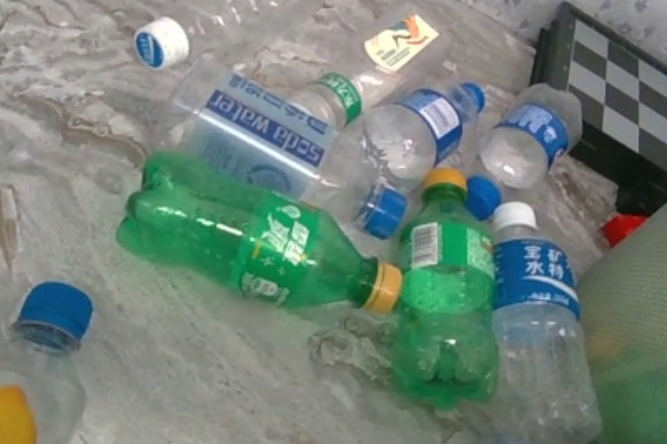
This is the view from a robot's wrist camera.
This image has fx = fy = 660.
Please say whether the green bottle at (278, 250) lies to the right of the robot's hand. no
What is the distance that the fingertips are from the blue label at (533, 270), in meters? The gap is 0.340 meters.
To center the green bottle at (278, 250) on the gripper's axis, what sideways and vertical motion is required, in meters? The gripper should go 0.040 meters left and 0.113 meters down.
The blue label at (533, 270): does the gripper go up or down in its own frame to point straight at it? For pointing at the blue label at (533, 270), the required vertical shift in the gripper's own frame is down.
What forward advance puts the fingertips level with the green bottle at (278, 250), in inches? Roughly 8.9 inches.
